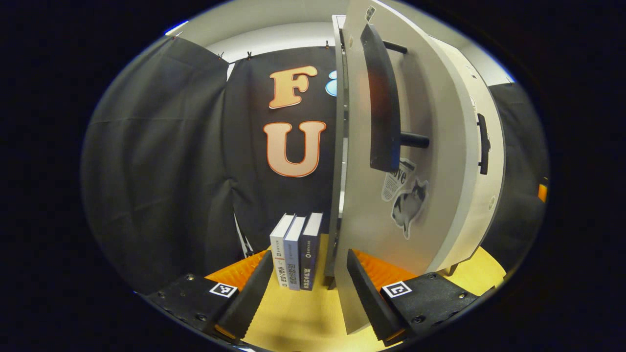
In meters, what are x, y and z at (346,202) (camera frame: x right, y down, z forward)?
(0.065, 0.051, 0.283)

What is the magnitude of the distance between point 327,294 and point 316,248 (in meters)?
0.215

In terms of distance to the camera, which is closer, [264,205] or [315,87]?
[315,87]

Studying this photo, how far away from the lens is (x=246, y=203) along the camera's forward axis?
77.9cm

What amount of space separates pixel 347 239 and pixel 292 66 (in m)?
0.968

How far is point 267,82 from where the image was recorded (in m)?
0.704

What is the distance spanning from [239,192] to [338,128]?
67.5 centimetres

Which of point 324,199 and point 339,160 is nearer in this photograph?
point 339,160

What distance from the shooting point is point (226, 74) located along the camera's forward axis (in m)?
0.690

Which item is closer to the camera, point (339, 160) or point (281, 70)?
point (339, 160)

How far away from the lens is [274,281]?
1.310 feet

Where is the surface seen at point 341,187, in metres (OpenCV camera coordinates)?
(0.058, 0.023, 0.306)

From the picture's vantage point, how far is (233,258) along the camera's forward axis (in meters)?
0.720

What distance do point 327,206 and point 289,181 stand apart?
228mm

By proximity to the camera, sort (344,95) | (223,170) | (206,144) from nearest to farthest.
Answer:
(344,95)
(206,144)
(223,170)

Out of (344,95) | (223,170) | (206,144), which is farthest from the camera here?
(223,170)

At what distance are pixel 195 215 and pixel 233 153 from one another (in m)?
0.411

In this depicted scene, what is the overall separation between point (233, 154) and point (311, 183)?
44.8 cm

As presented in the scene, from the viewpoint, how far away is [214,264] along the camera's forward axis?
0.597 meters

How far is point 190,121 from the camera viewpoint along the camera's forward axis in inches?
20.65

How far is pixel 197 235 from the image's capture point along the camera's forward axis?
0.550m

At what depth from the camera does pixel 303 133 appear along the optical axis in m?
0.691

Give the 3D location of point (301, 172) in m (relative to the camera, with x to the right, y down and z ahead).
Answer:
(-0.048, -0.027, 0.725)
